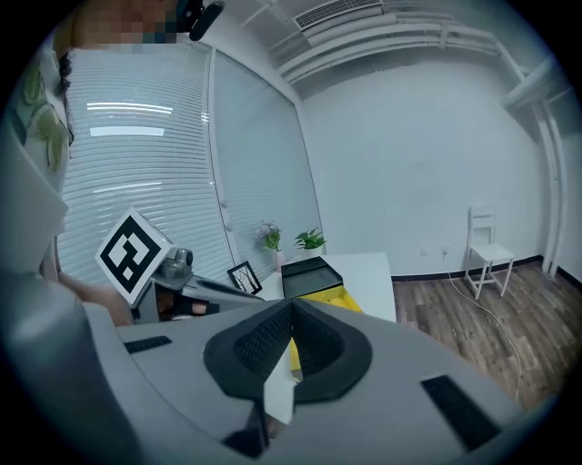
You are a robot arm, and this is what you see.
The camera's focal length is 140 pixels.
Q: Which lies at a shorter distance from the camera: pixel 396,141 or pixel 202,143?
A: pixel 202,143
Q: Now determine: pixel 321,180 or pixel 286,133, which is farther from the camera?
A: pixel 321,180
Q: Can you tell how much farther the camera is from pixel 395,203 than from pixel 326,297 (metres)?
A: 0.818
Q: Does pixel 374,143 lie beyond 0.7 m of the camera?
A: yes
